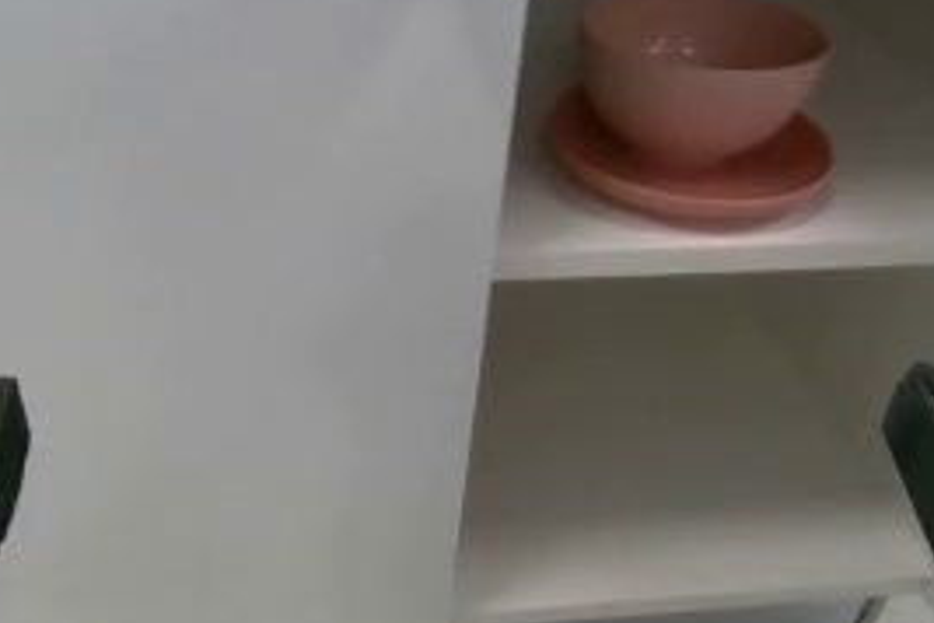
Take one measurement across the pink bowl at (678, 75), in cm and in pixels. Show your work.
Real size ≈ 12.6 cm
Edges: (585, 75), (820, 75)
Size in pixels = 820 − 585 = 235 px
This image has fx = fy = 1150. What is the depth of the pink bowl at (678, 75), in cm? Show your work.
Distance from the camera = focal length × real size / size in pixels = 1150 × 12.6 / 235 = 61.7 cm
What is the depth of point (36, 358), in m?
0.575
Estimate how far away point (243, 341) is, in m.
0.581
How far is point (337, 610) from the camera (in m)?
0.723
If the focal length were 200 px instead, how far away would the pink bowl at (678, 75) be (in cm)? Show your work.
Distance from the camera = focal length × real size / size in pixels = 200 × 12.6 / 235 = 10.7 cm
